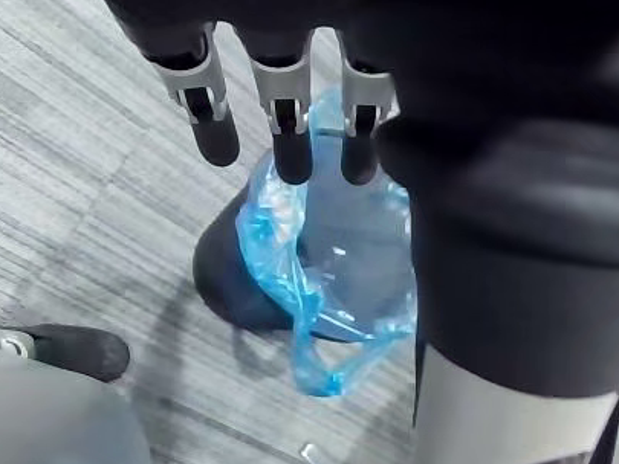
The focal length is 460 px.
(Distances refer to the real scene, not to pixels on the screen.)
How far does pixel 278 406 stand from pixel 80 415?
1.476ft

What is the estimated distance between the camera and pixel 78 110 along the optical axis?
592 mm

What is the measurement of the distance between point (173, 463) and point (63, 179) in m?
0.358

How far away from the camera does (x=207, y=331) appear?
2.041 ft

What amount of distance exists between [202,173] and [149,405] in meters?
0.295

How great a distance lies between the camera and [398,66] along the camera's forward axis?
0.187 feet

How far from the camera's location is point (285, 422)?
0.649 metres

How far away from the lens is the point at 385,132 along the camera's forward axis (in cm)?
6.6

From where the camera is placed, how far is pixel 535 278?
0.179ft

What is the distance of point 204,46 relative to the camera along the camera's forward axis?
0.124 m

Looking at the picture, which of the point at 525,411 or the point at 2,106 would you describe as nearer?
the point at 525,411

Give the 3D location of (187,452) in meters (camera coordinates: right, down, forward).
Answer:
(-0.147, 0.272, 0.594)

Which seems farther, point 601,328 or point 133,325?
point 133,325

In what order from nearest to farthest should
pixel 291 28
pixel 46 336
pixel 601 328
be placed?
pixel 601 328 → pixel 291 28 → pixel 46 336

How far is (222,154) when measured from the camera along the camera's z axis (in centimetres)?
18.2

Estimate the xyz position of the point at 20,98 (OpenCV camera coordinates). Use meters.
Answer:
(-0.315, -0.148, 0.570)

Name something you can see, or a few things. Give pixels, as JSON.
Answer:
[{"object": "blue bag", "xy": [332, 263]}]
